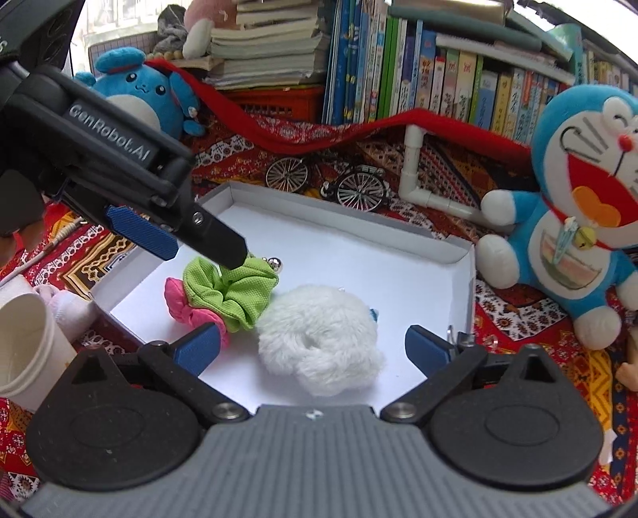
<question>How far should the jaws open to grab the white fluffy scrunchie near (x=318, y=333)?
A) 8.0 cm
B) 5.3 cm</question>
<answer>A)</answer>
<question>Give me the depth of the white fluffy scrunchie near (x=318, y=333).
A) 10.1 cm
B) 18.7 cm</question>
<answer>B)</answer>
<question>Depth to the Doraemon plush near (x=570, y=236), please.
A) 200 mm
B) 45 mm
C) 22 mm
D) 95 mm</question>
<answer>A)</answer>
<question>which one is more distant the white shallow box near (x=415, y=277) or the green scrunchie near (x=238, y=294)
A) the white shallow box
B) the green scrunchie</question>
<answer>A)</answer>
